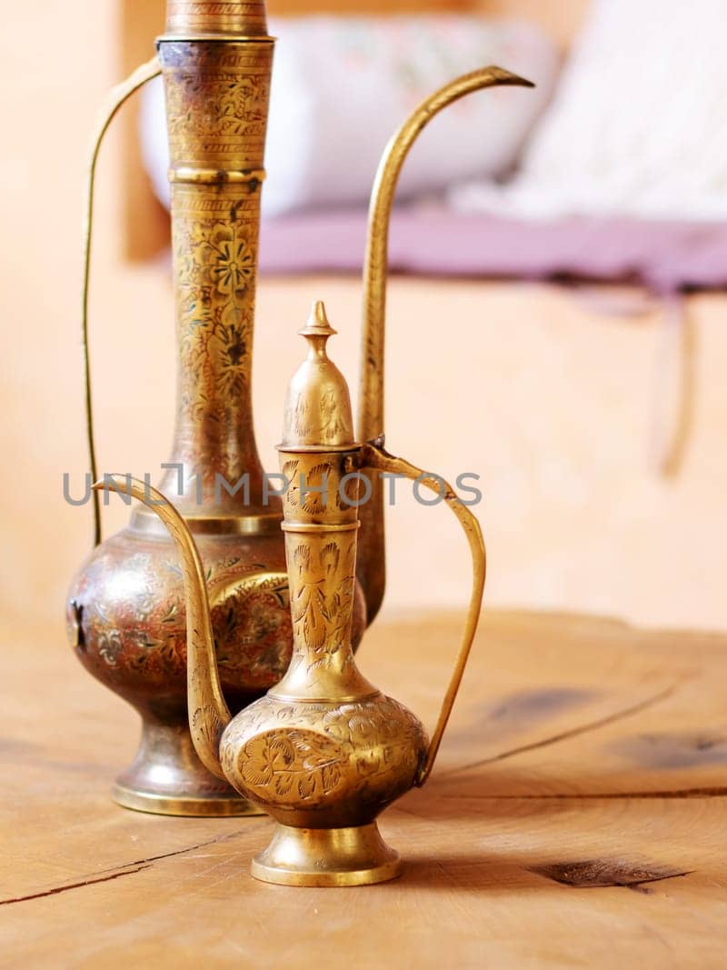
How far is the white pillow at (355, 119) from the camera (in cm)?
291.5
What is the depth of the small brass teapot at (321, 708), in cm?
110.7
